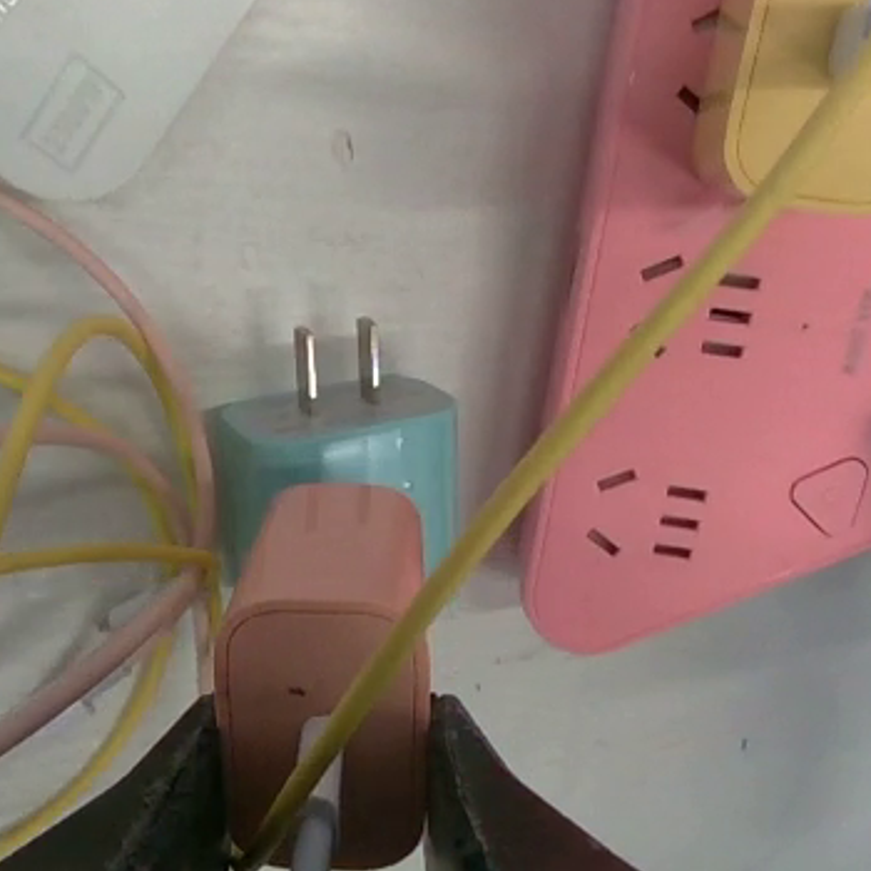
1. If the gripper shifted slightly left, as seen from its camera, would its distance to the socket become larger or smaller?
larger
2. Suppose a sound pulse were emitted from the camera. Which would it hit sooner, the socket or the salmon plug at (322, 660)?
the salmon plug
3. Of two statements, 'the yellow plug at (844, 65) is left of the centre' and 'the yellow plug at (844, 65) is right of the centre', which is true, the first or the second?
the second
4. To move the teal plug at (334, 451) onto the spot of the yellow plug at (844, 65) by the shortest path, which way does it go in the image, right or left?
right
5. From the camera's view, the space between the socket and the salmon plug at (322, 660) lies on which side of the salmon plug at (322, 660), left or right?
right
6. With fake shallow focus locked on the nearest part of the scene, which of the yellow plug at (844, 65) or the socket would look softer?
the socket
